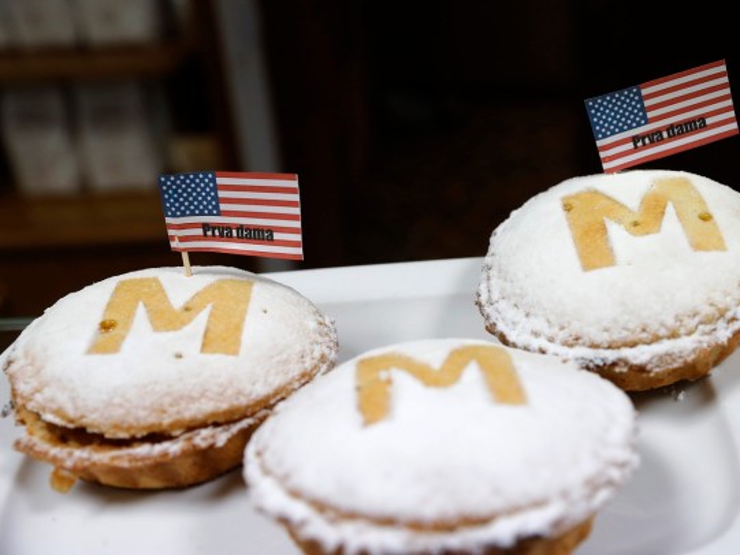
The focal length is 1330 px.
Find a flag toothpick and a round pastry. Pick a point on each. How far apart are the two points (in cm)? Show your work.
Flag toothpick: at (662, 116), depth ~ 34.6 cm
Round pastry: at (632, 274), depth ~ 32.1 cm
Difference across the image ~ 4.3 cm
Depth difference = 34.6 - 32.1 = 2.5 cm
Straight-line distance = sqrt(difference across the image**2 + depth difference**2) = sqrt(4.3**2 + 2.5**2) = 5.0 cm
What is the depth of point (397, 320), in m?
0.375
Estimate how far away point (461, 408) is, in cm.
27.3
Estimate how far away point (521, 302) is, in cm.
33.3
